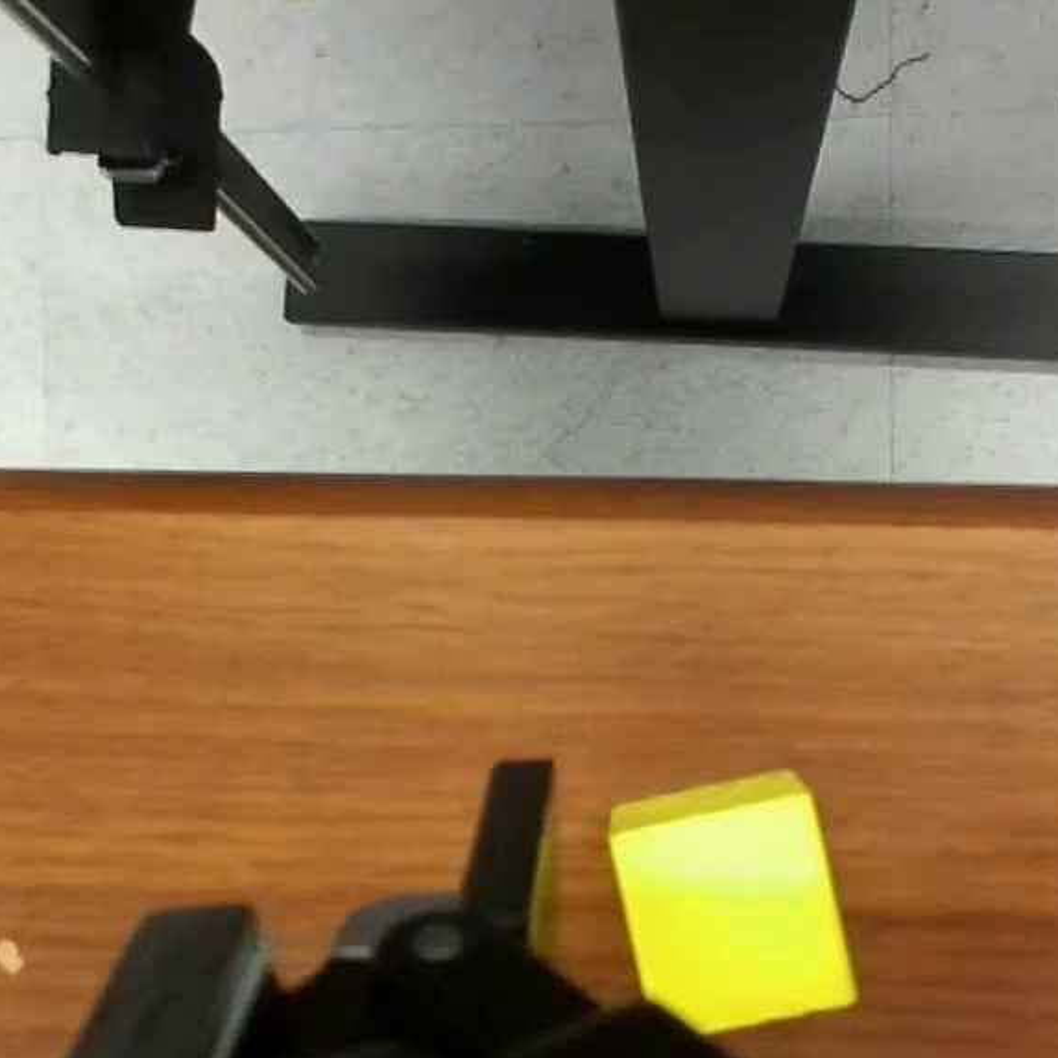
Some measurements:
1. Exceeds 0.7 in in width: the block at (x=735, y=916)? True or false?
true
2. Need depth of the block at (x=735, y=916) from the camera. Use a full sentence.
The block at (x=735, y=916) sits 206 mm from the camera.
